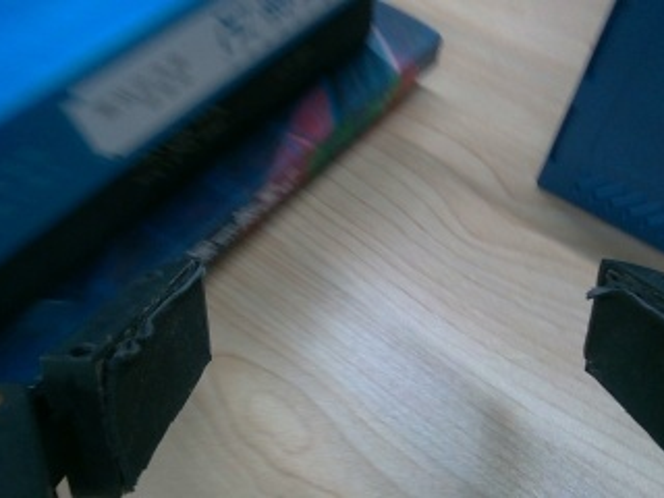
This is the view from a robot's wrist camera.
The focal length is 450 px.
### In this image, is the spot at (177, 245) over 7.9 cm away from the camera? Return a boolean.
True

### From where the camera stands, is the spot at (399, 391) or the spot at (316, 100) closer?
The spot at (399, 391)

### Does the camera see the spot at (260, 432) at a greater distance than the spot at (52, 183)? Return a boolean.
True

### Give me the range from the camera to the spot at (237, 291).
16.4 cm

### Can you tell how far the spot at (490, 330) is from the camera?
14.7 cm

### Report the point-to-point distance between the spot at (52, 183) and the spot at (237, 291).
6.7 cm

